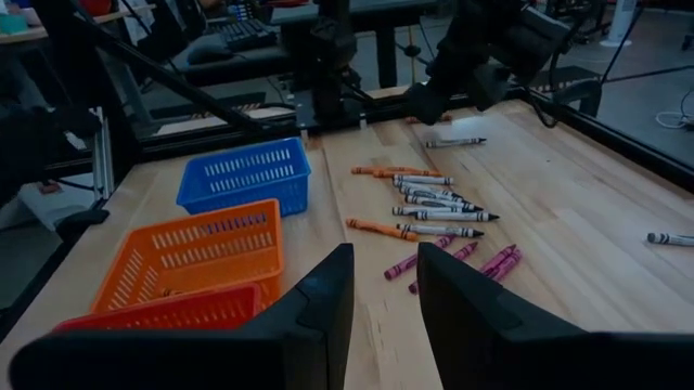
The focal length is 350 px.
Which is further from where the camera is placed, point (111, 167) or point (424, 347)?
point (111, 167)

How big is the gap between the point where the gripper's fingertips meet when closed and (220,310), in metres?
0.212

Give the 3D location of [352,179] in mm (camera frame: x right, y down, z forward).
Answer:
(3, -24, 497)

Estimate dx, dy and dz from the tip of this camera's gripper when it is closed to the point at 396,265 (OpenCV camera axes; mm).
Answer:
(33, 49, 234)

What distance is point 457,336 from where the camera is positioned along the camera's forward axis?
0.244 feet

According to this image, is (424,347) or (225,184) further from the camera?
(225,184)

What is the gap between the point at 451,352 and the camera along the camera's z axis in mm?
77

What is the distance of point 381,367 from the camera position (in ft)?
0.864

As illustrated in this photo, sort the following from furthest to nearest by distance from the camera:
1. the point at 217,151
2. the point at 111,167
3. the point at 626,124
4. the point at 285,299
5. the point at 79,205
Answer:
the point at 626,124 > the point at 79,205 > the point at 217,151 > the point at 111,167 > the point at 285,299

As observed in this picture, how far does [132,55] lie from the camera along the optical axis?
0.534m

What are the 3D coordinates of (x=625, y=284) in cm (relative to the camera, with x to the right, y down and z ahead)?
(23.6, 7.6, 30.1)

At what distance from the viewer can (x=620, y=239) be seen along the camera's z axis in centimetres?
34.4

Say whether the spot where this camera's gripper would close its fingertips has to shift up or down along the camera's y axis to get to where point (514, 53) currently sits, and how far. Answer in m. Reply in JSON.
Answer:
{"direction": "up", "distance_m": 0.191}

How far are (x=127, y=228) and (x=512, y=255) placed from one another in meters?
0.460

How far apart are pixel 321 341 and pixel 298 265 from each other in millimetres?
318

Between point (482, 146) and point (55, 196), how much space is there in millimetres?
2128

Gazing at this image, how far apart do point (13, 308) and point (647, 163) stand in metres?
0.732

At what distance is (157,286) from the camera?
0.354 metres

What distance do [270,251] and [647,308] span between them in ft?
1.120

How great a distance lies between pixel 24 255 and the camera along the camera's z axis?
5.619 ft

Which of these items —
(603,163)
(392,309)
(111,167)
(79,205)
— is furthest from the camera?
(79,205)

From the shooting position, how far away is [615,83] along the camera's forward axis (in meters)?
2.867

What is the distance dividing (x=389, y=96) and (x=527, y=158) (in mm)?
306

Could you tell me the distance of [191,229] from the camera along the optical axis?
1.198 ft

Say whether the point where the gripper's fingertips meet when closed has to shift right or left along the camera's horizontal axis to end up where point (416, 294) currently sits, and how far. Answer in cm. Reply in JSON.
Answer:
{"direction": "right", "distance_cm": 4.9}

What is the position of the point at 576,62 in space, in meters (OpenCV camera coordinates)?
(2.089, -1.242, 3.241)

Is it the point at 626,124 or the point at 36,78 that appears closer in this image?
the point at 36,78
